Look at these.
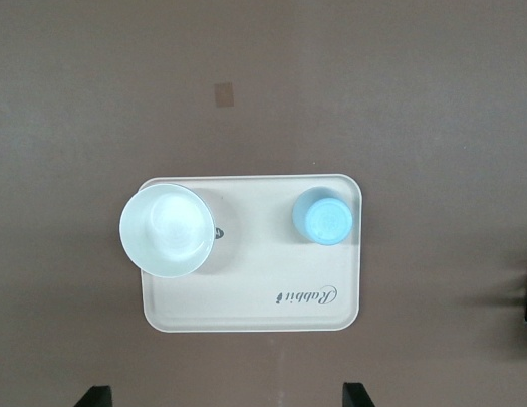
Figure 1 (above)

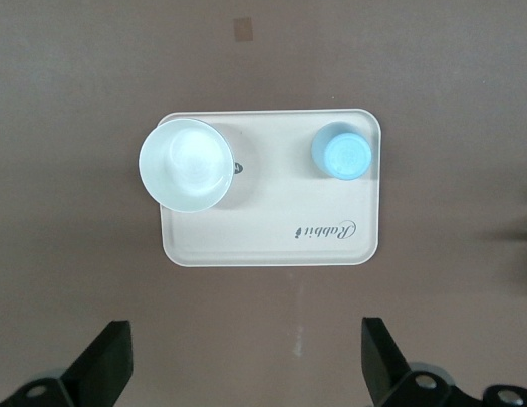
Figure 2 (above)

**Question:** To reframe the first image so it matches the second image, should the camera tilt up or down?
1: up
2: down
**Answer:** 2

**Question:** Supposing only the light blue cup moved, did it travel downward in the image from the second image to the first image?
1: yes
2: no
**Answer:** 1

